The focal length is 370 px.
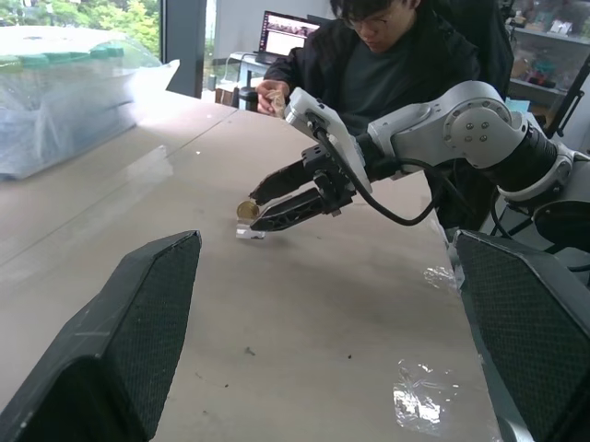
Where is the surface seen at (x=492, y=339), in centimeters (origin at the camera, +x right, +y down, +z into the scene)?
(4.5, 2.7, 8.3)

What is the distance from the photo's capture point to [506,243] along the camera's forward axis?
0.276 ft

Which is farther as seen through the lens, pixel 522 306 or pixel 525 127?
pixel 525 127

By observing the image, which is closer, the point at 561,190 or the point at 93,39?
the point at 561,190

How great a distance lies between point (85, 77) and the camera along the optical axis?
0.44 m

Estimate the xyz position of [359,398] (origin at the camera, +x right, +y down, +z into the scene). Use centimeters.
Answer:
(4.0, 11.3, 23.3)

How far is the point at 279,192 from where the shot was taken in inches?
14.07

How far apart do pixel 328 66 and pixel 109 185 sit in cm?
70.3

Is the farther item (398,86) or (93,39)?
(398,86)

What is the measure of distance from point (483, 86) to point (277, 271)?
229 millimetres

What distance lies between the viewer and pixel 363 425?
21.8 cm

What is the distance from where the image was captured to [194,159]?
0.50 m

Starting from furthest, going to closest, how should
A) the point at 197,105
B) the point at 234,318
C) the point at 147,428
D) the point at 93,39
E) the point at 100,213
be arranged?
the point at 197,105 → the point at 93,39 → the point at 100,213 → the point at 234,318 → the point at 147,428

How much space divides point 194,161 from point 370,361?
1.174 ft

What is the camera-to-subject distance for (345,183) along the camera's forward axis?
311mm

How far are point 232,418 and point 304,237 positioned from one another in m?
0.20

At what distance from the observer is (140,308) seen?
0.211 feet

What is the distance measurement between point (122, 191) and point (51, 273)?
143 mm

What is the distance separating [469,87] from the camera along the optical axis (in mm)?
292

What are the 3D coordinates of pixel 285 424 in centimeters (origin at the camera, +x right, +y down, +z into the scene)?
(-0.7, 11.7, 20.9)

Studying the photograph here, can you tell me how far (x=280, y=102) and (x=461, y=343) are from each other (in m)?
0.72

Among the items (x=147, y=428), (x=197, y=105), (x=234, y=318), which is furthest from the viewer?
(x=197, y=105)

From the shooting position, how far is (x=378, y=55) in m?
0.90
